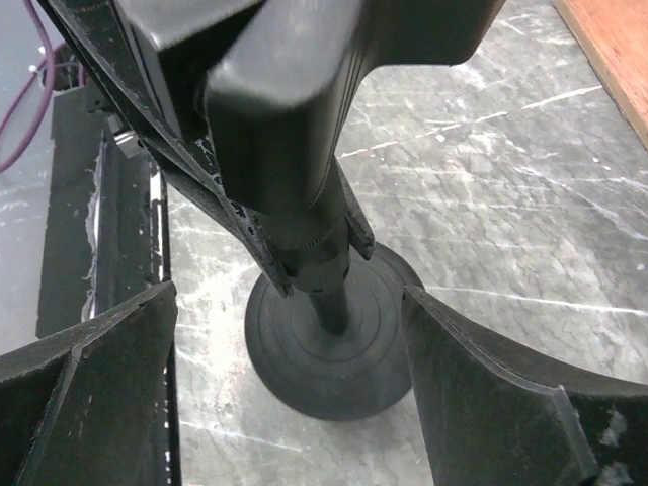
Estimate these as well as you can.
Which is closer to the camera if you compare point (114, 297) and point (303, 83)?
It's point (303, 83).
Tell me the distance from the camera to point (574, 316). (in centimeters)
It's 30.9 cm away.
Tell me if point (9, 282) is nearer to the camera than 20 cm.
no
So how far is point (379, 101) from point (9, 282)? (in centimeters)
About 38.3 cm, straight-line.
Tell me how far into the scene point (306, 301) sits, measured from the camera. (in centimeters)
The depth is 28.4 cm.
